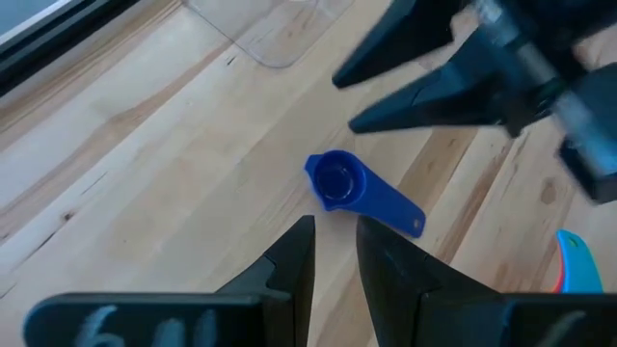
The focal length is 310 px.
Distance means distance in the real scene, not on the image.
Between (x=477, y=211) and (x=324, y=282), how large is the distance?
18.5 cm

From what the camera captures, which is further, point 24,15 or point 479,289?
point 24,15

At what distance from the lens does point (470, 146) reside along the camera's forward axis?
354mm

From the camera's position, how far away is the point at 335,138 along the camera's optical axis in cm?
31.9

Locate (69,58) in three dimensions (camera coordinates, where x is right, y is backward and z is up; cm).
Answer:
(-21.8, -28.0, 10.7)

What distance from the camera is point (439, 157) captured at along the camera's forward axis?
341 mm

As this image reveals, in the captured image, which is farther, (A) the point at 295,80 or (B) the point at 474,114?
(A) the point at 295,80

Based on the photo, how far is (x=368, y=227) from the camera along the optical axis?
3.74 inches

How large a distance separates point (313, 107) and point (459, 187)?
179 millimetres

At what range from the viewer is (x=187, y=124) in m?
0.29

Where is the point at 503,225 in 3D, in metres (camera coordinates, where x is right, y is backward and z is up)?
(0.210, -0.337, -0.053)

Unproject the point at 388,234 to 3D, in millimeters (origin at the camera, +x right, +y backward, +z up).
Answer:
(22, -88, -16)

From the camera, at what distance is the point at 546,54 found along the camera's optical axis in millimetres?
121

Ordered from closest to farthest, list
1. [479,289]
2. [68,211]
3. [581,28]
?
[479,289] < [581,28] < [68,211]

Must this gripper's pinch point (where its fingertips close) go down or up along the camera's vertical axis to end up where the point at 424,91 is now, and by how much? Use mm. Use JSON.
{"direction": "up", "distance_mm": 58}

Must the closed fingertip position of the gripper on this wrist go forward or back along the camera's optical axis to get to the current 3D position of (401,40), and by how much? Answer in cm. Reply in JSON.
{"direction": "forward", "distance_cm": 5.8}

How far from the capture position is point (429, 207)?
1.058 ft

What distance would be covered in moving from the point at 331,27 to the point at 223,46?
0.12m

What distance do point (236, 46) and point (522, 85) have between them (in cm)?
27.5

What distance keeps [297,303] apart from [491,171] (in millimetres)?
359

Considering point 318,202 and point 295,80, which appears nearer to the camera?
point 318,202

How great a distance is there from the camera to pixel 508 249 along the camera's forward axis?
330 millimetres

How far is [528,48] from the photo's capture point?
12.2 cm

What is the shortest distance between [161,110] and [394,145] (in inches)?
9.19

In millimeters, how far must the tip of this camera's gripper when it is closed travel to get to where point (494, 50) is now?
91

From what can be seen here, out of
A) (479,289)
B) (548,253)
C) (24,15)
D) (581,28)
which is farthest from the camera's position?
(548,253)

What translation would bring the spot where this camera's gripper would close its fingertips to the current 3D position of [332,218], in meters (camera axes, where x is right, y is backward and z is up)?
(0.010, -0.187, -0.021)
